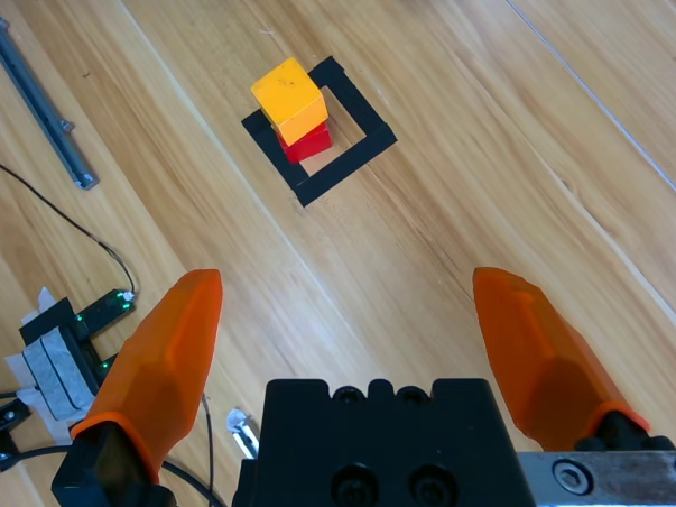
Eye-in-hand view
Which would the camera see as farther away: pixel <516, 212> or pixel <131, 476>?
pixel <516, 212>
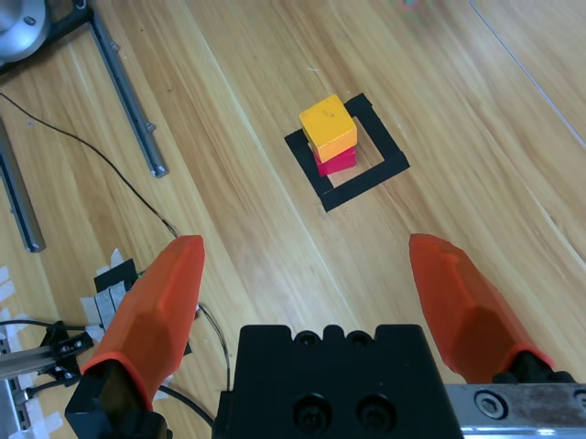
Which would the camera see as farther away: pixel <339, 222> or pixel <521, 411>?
pixel <339, 222>
